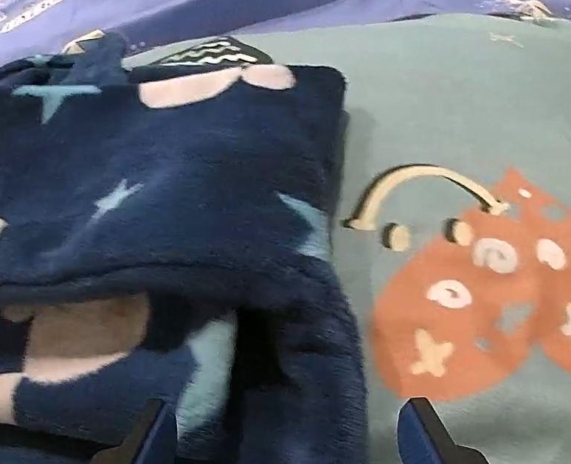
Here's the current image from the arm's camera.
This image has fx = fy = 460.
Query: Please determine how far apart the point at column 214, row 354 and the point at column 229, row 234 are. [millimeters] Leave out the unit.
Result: 40
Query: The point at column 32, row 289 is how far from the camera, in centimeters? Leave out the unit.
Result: 15.3
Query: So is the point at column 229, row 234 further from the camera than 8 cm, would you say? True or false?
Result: True
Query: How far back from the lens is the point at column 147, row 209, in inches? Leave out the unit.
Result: 6.3
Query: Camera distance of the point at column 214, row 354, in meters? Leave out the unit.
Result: 0.136
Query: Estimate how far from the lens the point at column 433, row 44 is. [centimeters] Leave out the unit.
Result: 34.3
